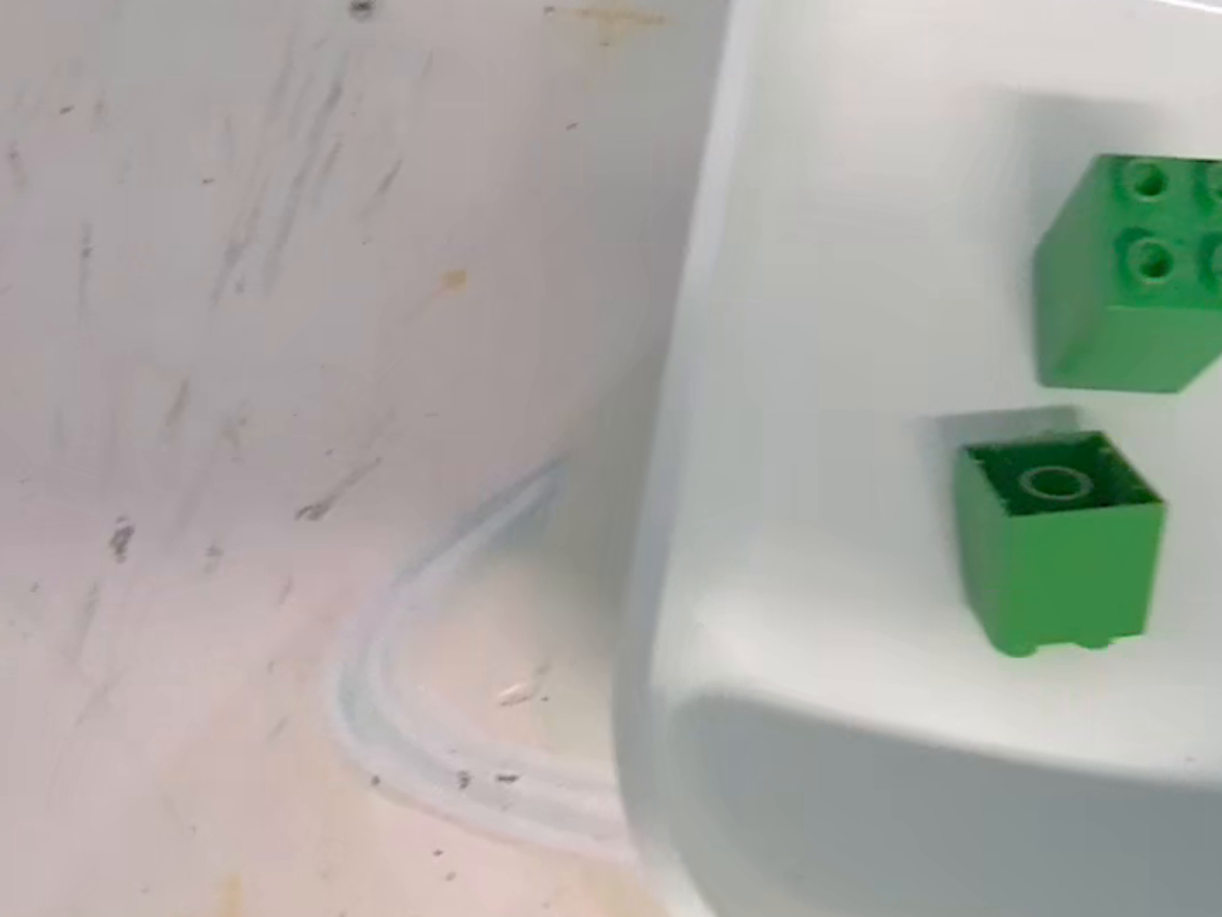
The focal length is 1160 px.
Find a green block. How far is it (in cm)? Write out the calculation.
Position in the image: (1150, 246)
Opposite edges: (1149, 158), (1149, 391)
Size in pixels = 391 - 158 = 233 px
True size ≈ 4.6 cm
Depth = focal length × true size / size in pixels = 1160 × 4.6 / 233 = 22.9 cm
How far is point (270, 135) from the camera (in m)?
0.282
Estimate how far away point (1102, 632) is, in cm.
23.5
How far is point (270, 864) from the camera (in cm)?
24.2
